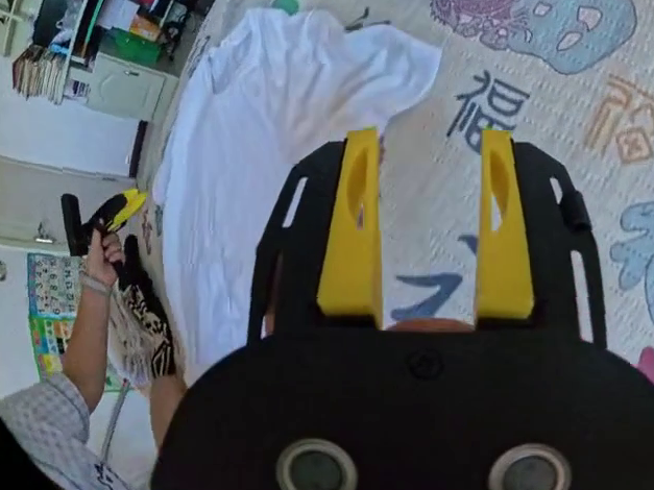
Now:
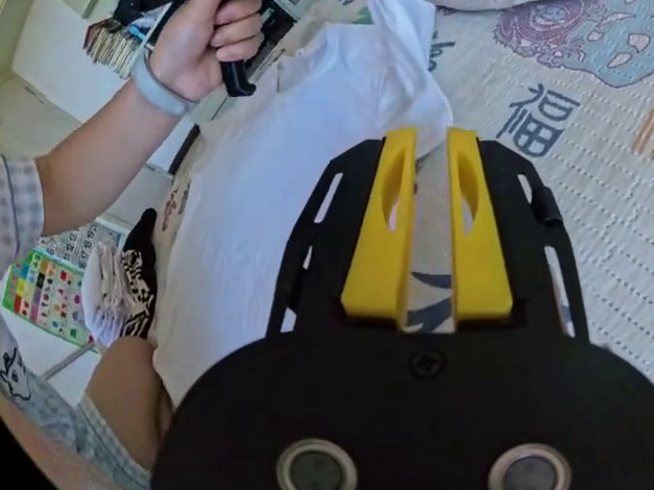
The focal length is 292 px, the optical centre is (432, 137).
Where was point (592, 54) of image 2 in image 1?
[540, 33]
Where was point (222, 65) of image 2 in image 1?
moved
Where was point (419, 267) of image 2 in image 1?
[399, 269]
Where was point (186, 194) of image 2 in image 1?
[158, 213]
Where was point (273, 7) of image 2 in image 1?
out of view
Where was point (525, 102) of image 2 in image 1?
[472, 94]
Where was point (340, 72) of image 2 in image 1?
[272, 62]
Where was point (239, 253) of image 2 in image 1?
[227, 269]
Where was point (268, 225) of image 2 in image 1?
[246, 239]
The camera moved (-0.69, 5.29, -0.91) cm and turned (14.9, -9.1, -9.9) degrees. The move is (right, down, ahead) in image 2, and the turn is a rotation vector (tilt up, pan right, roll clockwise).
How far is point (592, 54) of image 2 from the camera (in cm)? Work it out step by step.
In image 1: (540, 33)
Lens distortion: too large to triangulate
Depth by eye ≈ 18.6 cm
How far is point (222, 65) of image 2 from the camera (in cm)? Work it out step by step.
In image 1: it moved, so can't triangulate
Depth by eye ≈ 21.5 cm
